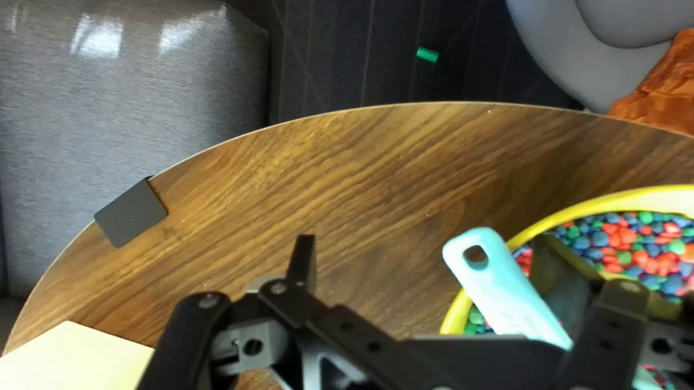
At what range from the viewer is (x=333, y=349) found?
0.085m

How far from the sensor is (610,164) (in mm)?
199

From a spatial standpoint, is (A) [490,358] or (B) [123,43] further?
(B) [123,43]

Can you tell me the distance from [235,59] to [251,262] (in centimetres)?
84.8

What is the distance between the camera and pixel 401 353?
0.081m

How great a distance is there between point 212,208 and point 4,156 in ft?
3.613

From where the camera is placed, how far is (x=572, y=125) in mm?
198

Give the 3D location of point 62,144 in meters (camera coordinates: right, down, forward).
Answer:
(-0.702, -0.131, 0.972)

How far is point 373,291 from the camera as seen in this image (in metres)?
0.240

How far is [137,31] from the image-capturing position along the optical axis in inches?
34.63

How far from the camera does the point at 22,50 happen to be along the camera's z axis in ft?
3.061

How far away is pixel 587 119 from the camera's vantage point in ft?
0.644

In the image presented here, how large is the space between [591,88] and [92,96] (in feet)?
3.470

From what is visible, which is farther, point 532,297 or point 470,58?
point 470,58

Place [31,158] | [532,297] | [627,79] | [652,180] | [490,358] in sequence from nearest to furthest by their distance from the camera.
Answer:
1. [490,358]
2. [532,297]
3. [652,180]
4. [627,79]
5. [31,158]

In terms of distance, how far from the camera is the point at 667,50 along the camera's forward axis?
0.722 m

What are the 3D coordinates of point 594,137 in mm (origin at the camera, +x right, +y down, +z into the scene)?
(121, -30, 197)

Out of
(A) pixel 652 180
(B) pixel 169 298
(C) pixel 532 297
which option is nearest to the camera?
(C) pixel 532 297

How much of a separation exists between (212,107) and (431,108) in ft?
2.780

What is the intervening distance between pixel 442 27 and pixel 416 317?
106.7 cm

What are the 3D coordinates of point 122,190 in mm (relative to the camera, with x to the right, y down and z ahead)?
(-558, -17, 975)

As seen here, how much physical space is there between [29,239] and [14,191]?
131mm

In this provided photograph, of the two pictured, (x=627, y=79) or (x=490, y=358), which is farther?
(x=627, y=79)
